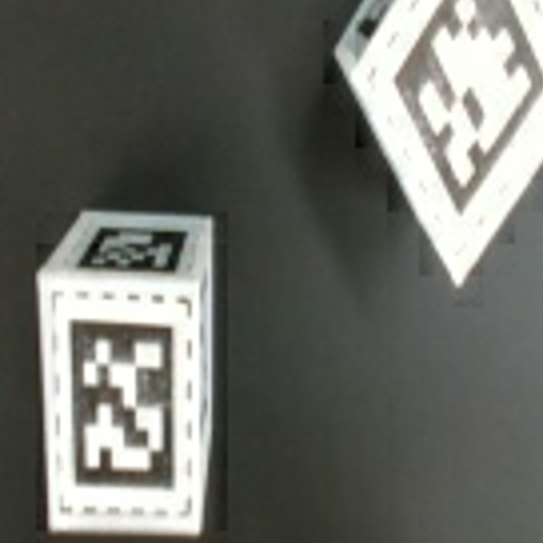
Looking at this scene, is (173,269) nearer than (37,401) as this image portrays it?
Yes

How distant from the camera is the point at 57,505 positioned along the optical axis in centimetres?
12.7

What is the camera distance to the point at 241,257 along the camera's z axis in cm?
15.1

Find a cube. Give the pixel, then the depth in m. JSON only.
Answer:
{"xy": [129, 373], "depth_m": 0.123}

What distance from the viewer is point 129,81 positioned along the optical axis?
0.145 m

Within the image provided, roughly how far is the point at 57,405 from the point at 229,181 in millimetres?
49

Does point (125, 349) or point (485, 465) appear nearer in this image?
point (125, 349)

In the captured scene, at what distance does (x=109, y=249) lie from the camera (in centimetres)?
13.4

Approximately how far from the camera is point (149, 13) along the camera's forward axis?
0.143m

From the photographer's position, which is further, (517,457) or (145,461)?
(517,457)

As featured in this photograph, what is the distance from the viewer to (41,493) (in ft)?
0.524

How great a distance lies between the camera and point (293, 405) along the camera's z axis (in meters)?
0.157

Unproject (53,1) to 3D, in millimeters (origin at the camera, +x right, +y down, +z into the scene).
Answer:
(-48, -34, 142)

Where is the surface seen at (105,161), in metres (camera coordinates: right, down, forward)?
(-0.039, -0.014, 0.148)

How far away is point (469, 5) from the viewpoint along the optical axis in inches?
4.47

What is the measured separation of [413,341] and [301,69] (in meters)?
0.046

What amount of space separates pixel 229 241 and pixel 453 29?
59 mm

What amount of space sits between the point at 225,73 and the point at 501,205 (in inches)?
2.45
